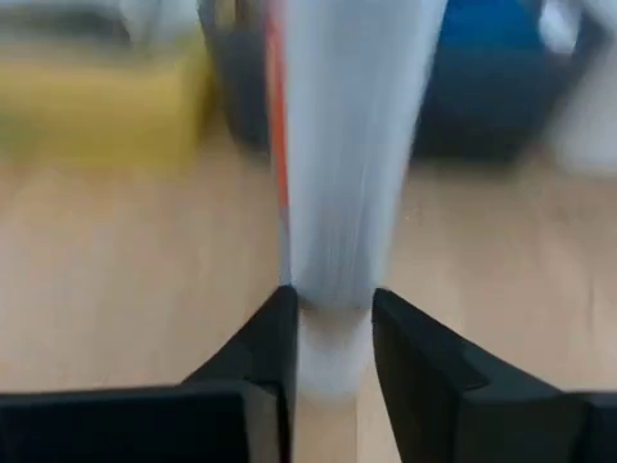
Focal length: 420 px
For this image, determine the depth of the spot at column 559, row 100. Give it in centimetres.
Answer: That's 21.7 cm.
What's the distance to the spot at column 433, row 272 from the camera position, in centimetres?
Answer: About 18.1 cm from the camera.
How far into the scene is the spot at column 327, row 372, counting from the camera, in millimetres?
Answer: About 132 mm from the camera.
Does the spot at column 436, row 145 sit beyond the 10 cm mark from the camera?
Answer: yes
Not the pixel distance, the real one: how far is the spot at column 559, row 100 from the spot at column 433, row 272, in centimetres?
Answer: Roughly 12.0 cm in a straight line.
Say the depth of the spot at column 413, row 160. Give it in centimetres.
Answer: I'd estimate 22.5 cm.
